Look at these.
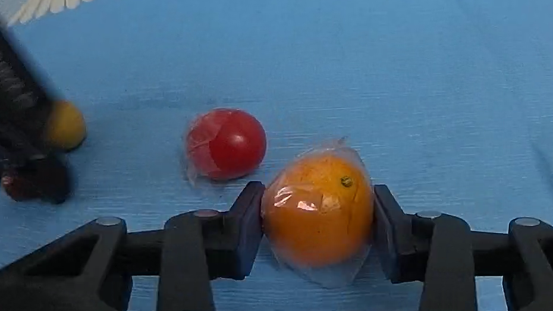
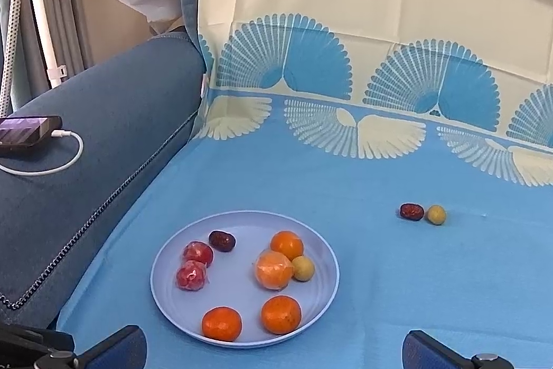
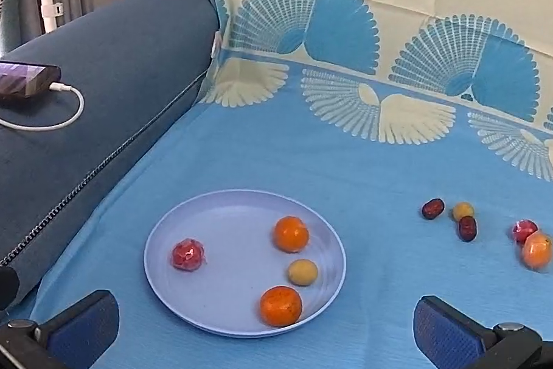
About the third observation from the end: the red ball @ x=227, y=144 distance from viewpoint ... 17.0cm
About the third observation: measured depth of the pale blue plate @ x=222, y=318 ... 40.5cm
